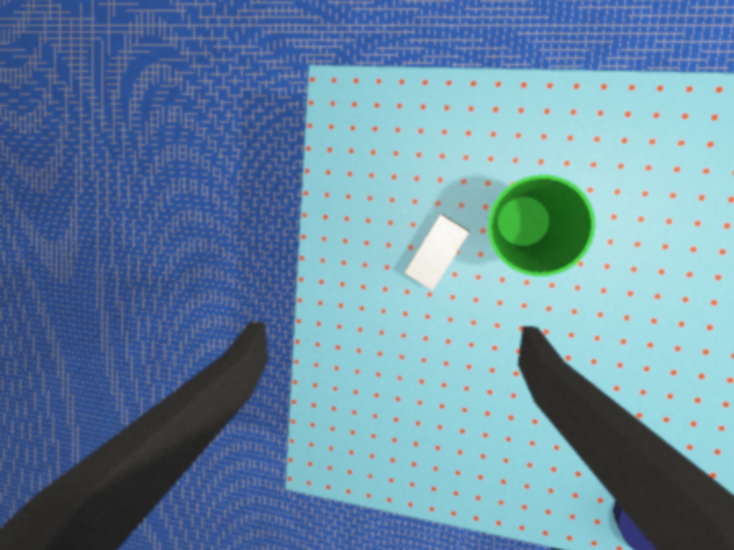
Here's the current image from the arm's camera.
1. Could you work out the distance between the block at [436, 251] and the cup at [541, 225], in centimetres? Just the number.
11.0
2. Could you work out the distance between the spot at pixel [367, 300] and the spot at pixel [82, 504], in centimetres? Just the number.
40.7
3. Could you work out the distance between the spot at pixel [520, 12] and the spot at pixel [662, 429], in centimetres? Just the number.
93.2
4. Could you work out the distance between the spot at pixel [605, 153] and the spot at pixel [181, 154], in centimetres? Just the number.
113.0
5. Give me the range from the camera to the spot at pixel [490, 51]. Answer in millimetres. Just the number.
979
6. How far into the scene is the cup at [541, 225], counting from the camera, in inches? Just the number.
16.7
